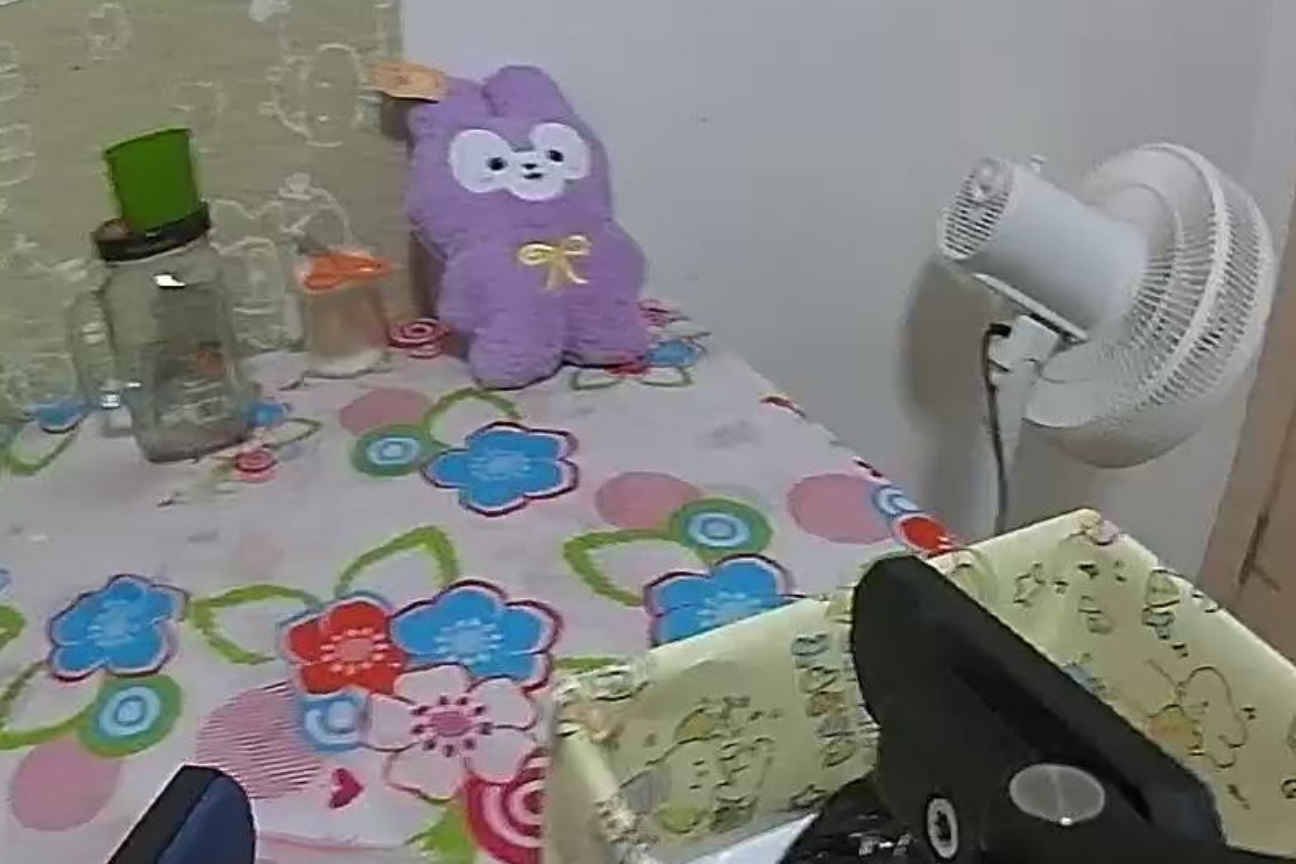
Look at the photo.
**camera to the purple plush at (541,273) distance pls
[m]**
Roughly 0.602 metres.

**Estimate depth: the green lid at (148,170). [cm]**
Roughly 48.4 centimetres.

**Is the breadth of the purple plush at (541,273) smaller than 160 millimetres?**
Yes.

